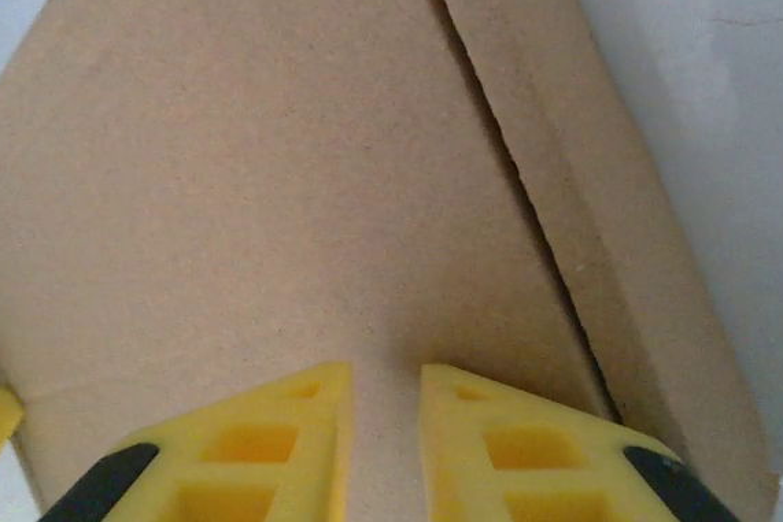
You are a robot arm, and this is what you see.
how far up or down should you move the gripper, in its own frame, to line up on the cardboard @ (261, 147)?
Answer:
Up 3.0 centimeters.
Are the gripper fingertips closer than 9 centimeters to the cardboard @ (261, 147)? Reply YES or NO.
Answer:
YES.
